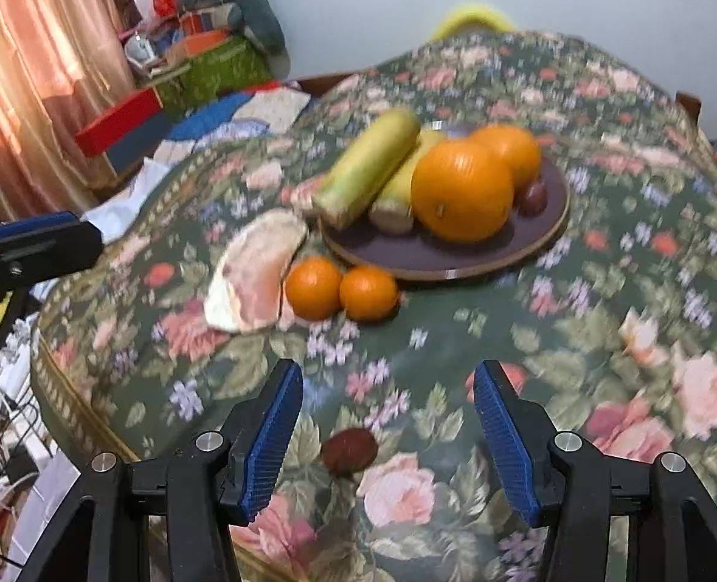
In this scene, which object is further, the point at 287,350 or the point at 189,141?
the point at 189,141

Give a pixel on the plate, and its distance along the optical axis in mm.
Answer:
[458, 262], 228 mm

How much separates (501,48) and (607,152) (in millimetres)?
335

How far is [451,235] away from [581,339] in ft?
0.33

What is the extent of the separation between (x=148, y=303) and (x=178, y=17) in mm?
1822

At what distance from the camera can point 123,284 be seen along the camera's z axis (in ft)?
0.96

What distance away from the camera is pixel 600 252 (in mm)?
210

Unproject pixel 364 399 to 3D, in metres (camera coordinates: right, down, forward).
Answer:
(0.003, 0.054, 0.183)

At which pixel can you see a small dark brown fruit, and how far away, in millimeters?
[349, 451], 161 millimeters

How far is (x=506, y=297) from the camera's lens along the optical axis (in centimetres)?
20.4

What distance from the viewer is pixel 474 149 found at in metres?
0.21

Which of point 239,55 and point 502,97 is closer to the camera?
point 502,97

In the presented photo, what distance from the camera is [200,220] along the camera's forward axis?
31.9 centimetres

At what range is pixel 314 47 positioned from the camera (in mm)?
1442

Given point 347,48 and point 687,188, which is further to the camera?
point 347,48

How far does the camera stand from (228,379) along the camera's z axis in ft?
0.67

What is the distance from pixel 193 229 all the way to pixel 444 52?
52.9cm

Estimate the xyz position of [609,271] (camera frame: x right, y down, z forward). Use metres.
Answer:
(0.155, -0.011, 0.196)

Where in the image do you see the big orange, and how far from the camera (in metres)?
(463,191), 0.204 metres

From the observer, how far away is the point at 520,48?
0.50 metres
